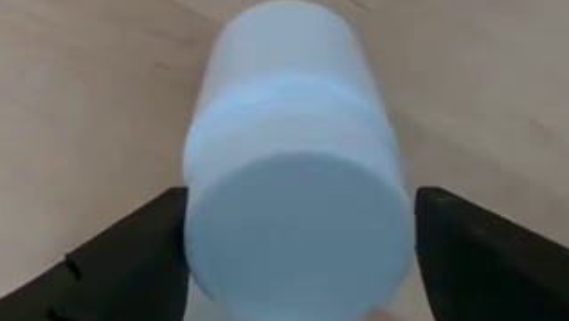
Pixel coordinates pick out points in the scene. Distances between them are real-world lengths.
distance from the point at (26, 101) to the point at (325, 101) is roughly 9.4 centimeters
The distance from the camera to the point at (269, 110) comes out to 9.7 centimeters.
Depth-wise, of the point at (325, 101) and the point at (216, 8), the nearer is the point at (325, 101).
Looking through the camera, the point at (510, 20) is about 14.8 centimeters away.
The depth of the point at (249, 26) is 13.4 centimeters.
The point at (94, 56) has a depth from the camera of 14.8 centimeters.
